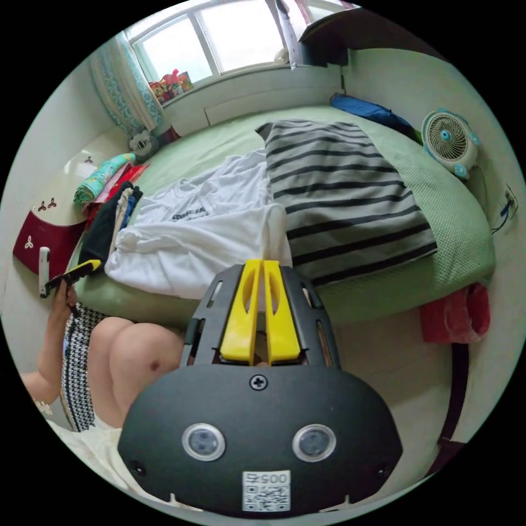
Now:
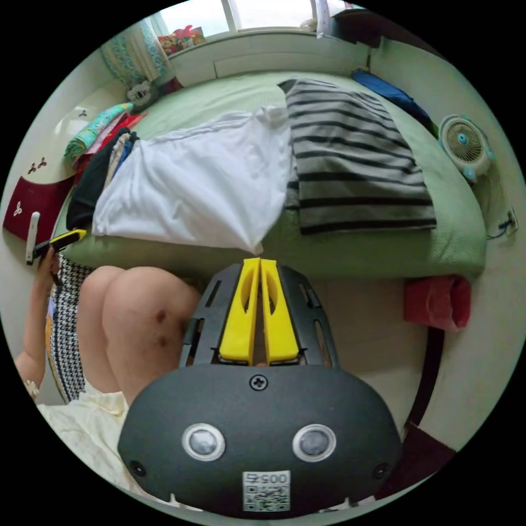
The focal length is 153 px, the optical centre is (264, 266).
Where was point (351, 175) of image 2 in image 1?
[335, 223]
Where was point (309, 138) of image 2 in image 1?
[288, 192]
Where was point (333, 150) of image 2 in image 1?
[314, 200]
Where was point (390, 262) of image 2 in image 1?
[391, 301]
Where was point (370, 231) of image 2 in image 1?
[364, 276]
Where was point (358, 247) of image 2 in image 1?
[354, 295]
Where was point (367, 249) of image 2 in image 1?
[364, 295]
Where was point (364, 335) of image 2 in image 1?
[383, 366]
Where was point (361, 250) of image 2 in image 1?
[357, 297]
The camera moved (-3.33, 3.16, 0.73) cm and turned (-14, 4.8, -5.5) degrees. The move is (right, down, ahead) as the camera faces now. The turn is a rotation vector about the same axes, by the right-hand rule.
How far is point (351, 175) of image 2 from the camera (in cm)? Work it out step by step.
Same point in image 1: (335, 223)
Lens distortion: too large to triangulate
Depth by eye ≈ 16.7 cm
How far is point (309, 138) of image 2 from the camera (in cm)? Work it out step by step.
Same point in image 1: (288, 192)
Lens distortion: too large to triangulate
Depth by eye ≈ 17.5 cm
